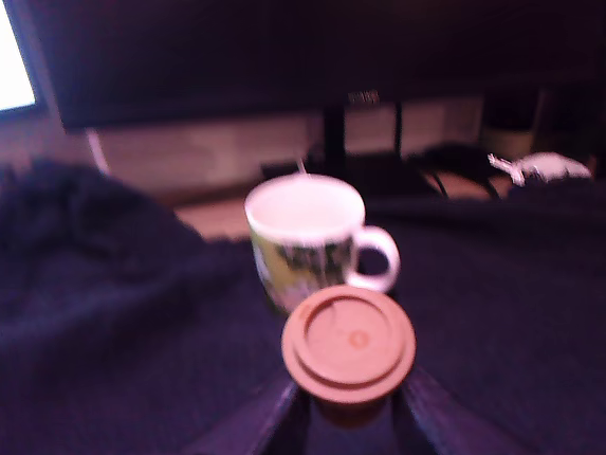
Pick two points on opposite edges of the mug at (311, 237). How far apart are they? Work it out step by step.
Physical span ≈ 7.8 cm
Endpoints: (253, 251), (363, 225)
Span in pixels = √((363 − 253)² + (251 − 225)²) = 113 px
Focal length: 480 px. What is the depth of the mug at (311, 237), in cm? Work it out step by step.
Distance = focal length × physical span / span in pixels = 480 × 7.8 / 113 = 33.1 cm
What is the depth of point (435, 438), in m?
0.081
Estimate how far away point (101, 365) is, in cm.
29.3
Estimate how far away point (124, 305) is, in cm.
31.3
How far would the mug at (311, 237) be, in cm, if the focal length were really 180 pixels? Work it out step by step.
Distance = focal length × physical span / span in pixels = 180 × 7.8 / 113 = 12.4 cm
